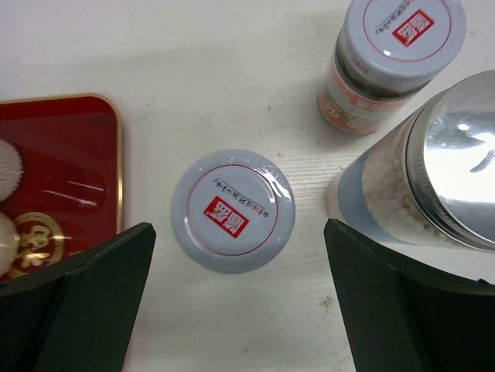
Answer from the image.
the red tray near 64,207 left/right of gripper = Left.
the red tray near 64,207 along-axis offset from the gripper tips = 2.7 inches.
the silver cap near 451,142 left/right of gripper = Right.
